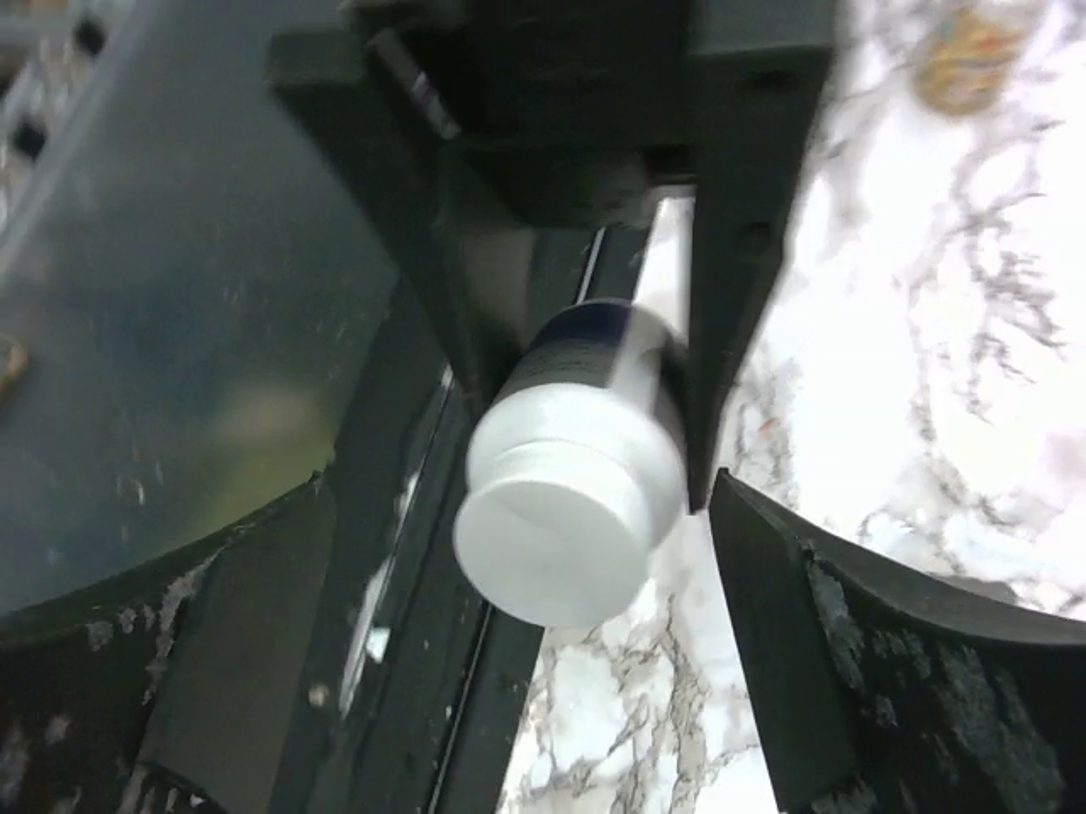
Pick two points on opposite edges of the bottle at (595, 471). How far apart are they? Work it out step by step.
Real span: about 4.8 cm
Endpoints: (487, 412), (677, 516)
Span in pixels = sqrt((677 - 487)^2 + (516 - 412)^2) = 217 px
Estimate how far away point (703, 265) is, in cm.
13.2
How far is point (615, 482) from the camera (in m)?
0.13
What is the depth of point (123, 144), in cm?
56.0
